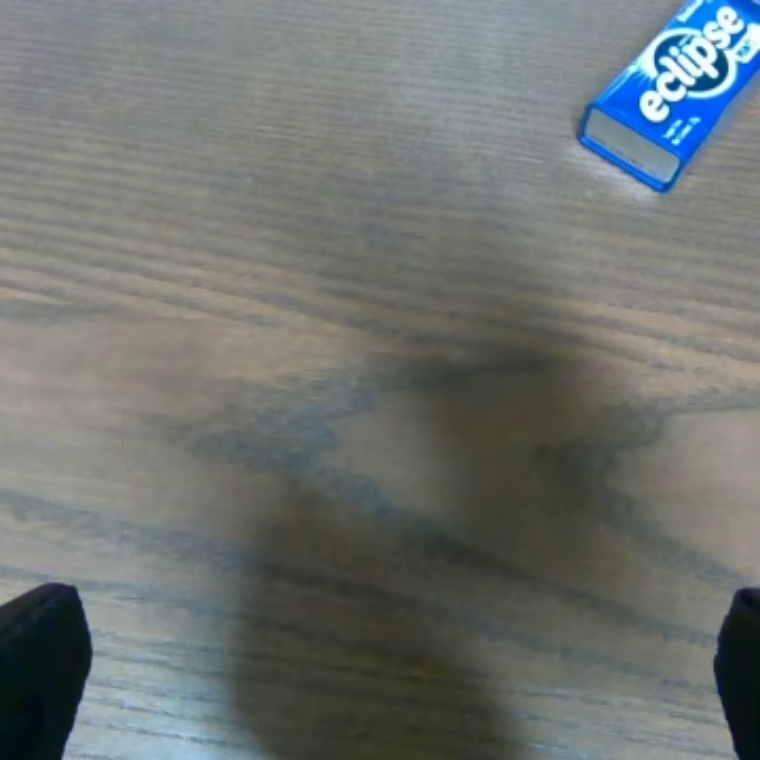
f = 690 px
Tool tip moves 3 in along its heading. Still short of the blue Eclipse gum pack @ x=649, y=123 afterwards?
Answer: Yes
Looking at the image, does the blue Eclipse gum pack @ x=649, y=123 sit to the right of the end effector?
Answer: Yes
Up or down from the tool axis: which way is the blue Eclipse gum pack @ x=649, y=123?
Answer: Up
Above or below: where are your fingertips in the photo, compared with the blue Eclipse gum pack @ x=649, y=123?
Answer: Below
